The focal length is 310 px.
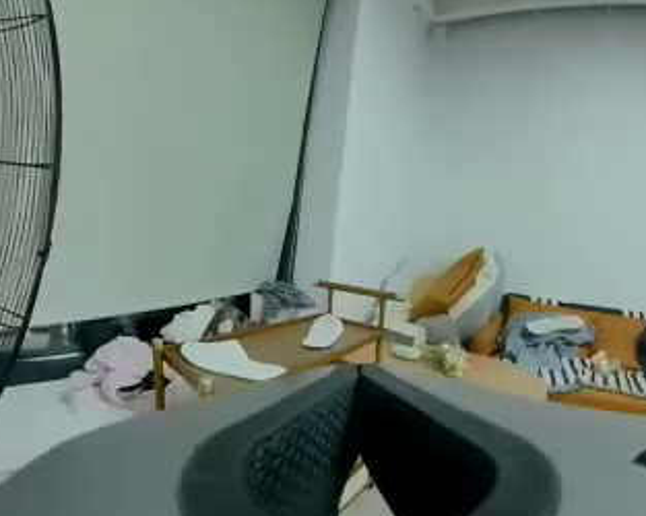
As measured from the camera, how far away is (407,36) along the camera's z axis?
169.6 centimetres

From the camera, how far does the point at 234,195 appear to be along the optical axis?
4.186 feet

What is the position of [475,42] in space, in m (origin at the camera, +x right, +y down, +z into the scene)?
(1.120, -1.588, 1.802)

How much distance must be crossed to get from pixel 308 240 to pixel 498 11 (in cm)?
209.4

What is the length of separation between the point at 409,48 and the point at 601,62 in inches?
51.98

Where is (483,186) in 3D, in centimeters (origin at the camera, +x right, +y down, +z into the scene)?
(108.2, -46.4, 188.4)

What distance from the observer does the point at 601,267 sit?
1480mm

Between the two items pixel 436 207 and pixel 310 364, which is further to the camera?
pixel 436 207

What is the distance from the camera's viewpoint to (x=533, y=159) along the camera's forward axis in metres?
1.674

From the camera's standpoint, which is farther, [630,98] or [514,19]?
[514,19]

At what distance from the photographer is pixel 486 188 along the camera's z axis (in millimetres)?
1876

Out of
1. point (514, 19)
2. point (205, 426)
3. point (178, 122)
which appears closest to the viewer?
point (205, 426)

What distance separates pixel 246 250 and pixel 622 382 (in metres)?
1.887

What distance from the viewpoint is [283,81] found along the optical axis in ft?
4.354

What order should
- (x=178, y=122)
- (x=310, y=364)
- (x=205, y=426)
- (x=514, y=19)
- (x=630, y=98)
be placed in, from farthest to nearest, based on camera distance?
(x=514, y=19), (x=630, y=98), (x=178, y=122), (x=310, y=364), (x=205, y=426)

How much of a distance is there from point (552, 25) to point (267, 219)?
7.630 feet

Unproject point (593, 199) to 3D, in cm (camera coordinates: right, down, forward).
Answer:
(164.7, -31.7, 147.6)

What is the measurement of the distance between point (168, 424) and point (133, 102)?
1111mm

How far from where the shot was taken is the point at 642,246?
1320mm

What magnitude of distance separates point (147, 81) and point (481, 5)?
2239 millimetres

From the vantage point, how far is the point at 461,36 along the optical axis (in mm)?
1861

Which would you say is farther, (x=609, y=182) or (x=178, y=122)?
(x=609, y=182)

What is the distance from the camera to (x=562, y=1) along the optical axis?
1.272 meters
